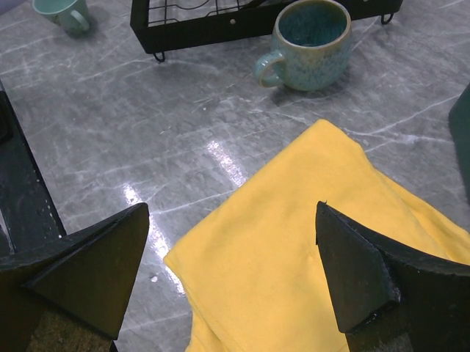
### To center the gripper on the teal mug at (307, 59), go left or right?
From what I can see, right.

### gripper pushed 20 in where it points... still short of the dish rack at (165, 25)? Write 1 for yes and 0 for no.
0

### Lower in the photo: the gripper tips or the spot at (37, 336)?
The spot at (37, 336) is lower in the photo.

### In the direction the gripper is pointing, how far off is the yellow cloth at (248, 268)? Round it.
About 4 cm, forward only.

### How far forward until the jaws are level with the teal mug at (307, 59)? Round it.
25 cm in the pointing direction.

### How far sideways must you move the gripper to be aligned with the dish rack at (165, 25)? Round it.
I'd say 11 cm left.

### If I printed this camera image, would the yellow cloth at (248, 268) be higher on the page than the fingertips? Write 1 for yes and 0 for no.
0.

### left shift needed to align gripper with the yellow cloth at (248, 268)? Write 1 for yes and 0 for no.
0

